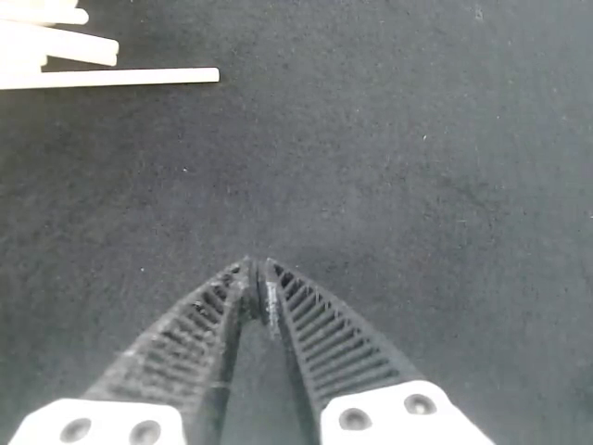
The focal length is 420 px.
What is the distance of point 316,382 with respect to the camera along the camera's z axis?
3.48 inches

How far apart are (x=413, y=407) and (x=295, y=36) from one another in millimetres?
173

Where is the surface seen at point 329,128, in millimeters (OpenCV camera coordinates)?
(17, -41, 193)

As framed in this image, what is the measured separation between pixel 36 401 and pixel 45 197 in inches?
2.82

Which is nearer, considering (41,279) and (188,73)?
(41,279)

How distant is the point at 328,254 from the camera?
0.178 m

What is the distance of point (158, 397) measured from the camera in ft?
0.274

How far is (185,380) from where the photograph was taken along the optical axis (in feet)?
0.287

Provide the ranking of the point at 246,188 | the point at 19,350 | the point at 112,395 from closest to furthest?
the point at 112,395, the point at 19,350, the point at 246,188

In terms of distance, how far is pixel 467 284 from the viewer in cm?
19.0

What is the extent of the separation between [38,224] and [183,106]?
0.073 meters

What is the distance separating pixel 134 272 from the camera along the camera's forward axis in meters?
0.158

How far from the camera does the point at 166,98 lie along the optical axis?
0.584 feet

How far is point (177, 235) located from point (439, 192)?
0.120 meters

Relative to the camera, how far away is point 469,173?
0.670ft

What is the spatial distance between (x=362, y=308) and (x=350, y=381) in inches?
3.52

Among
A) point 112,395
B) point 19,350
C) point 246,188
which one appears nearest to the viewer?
point 112,395

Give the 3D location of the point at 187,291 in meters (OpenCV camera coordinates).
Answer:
(-0.039, 0.028, 0.160)

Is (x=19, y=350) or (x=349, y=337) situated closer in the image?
(x=349, y=337)

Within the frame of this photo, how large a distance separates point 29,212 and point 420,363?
0.164 m

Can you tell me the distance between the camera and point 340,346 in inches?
3.80

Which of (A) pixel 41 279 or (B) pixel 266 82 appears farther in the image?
(B) pixel 266 82

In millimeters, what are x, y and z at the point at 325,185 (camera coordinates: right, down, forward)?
(15, -14, 185)
